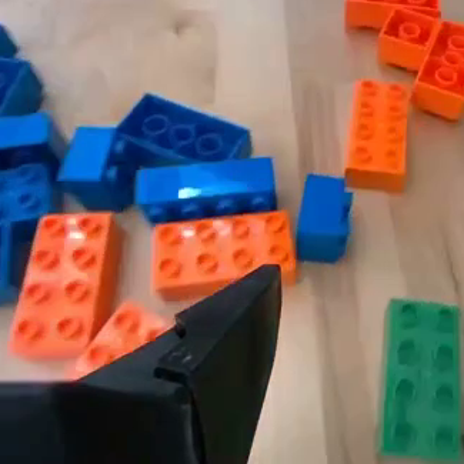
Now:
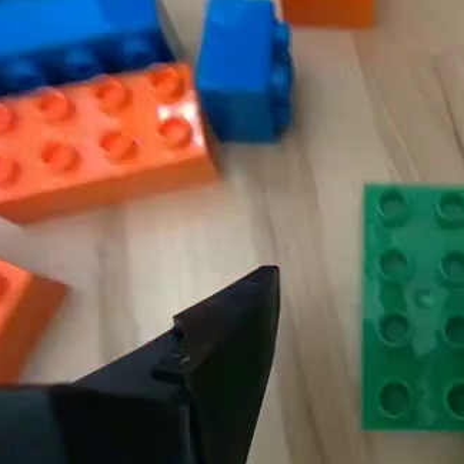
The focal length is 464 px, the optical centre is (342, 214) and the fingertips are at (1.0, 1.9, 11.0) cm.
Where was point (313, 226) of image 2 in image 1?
[354, 320]
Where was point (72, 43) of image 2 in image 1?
[223, 195]
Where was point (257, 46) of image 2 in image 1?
[333, 207]
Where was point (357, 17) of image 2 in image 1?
[392, 187]
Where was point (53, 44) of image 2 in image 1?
[213, 195]
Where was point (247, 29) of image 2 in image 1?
[329, 196]
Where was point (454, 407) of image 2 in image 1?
[438, 443]
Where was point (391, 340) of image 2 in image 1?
[403, 396]
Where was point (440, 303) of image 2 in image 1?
[434, 377]
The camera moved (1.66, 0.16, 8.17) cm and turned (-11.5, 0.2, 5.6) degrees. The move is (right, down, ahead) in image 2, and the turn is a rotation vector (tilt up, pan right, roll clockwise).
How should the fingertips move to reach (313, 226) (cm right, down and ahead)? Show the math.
In image 1: (354, 320)
Lens distortion: small
Without the rotation = (354, 320) rotated by (11.5, -0.2, -5.6) degrees = (358, 224)
Parallax in x = 358 - 313 = 45 px
Pixels from centre = 358 - 342 = 16 px
Depth = (focal length * move right - pixels from centre * move ahead) / parallax = (464 * 1.66 - 16 * 8.17) / 45 = (770.24 - 130.72) / 45 = 639.52 / 45 = 14.2 cm
Right of the camera = (x - centre x) * depth / focal length = (313 - 342) * 14.2 / 464 = -0.9 cm
Down from the camera = (y - centre y) * depth / focal length = (226 - 214) * 14.2 / 464 = 0.4 cm
From the fingertips = (right, down, depth) - fingertips = (-0.9, 0.4, 14.2) - (1.0, 1.9, 11.0) = (-1.9, -1.5, 3.2) cm
Would closing now pinch that exact spot? no
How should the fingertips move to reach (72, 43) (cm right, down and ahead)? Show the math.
In image 1: (223, 195)
Lens distortion: small
Without the rotation = (223, 195) rotated by (11.5, -0.2, -5.6) degrees = (212, 112)
Parallax in x = 212 - 72 = 140 px
Pixels from centre = 212 - 342 = -130 px
Depth = (focal length * move right - pixels from centre * move ahead) / parallax = (464 * 1.66 - (-130) * 8.17) / 140 = (770.24 - (-1062.1)) / 140 = 1832.34 / 140 = 13.1 cm
Right of the camera = (x - centre x) * depth / focal length = (72 - 342) * 13.1 / 464 = -7.6 cm
Down from the camera = (y - centre y) * depth / focal length = (43 - 214) * 13.1 / 464 = -4.8 cm
From the fingertips = (right, down, depth) - fingertips = (-7.6, -4.8, 13.1) - (1.0, 1.9, 11.0) = (-8.6, -6.7, 2.1) cm
Would closing now pinch that exact spot? no
